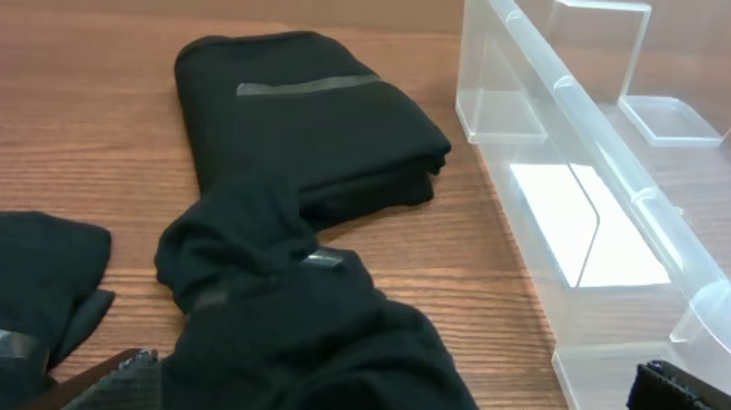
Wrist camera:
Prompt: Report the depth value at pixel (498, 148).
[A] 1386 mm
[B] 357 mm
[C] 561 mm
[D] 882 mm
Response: B

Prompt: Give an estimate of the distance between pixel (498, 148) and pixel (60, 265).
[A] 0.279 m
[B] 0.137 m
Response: A

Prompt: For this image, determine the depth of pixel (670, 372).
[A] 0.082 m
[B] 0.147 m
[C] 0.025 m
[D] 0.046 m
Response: A

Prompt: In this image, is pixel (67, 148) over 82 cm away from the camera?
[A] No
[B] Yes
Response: A

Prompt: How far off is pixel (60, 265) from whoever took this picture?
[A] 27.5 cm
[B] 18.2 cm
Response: A

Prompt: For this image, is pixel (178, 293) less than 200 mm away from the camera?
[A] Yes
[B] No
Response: B

